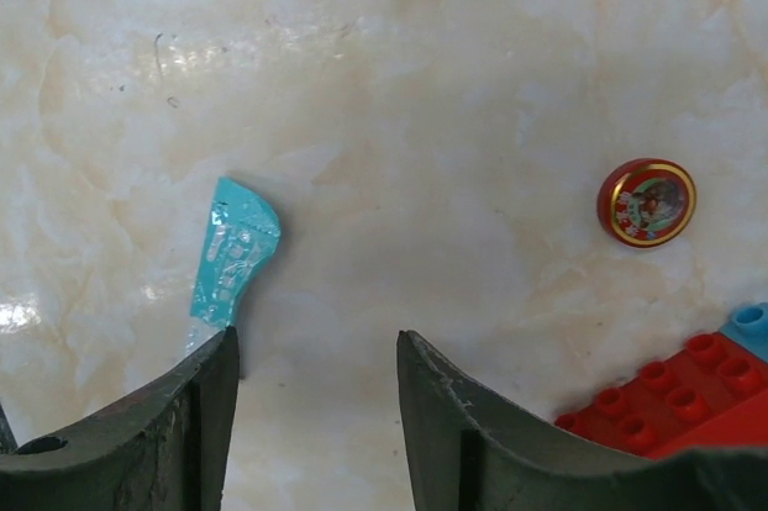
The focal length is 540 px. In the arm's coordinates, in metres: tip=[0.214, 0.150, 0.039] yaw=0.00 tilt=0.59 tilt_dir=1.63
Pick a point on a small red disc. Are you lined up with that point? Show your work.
Small red disc: pixel (645, 201)
Spot straight below the gripper: (321, 307)
Offset right in the picture ≈ 0.094 m
Offset up in the picture ≈ 0.039 m
Picture right, in the arm's axes = (cos(yaw), sin(yaw)) = (cos(0.00), sin(0.00)) = (1.000, 0.000)
Picture up, in the arm's axes = (-sin(yaw), cos(yaw)) = (0.000, 1.000)
Move = offset right × picture right + offset up × picture up = 0.094 × (1.000, 0.000) + 0.039 × (0.000, 1.000) = (0.094, 0.039) m
Goal = tip + move = (0.214, 0.150) + (0.094, 0.039) = (0.308, 0.189) m
Length of the move = √(0.094² + 0.039²) = 0.102 m
Lined up (within 0.02 m)? 0.102 ≥ 0.02, so no
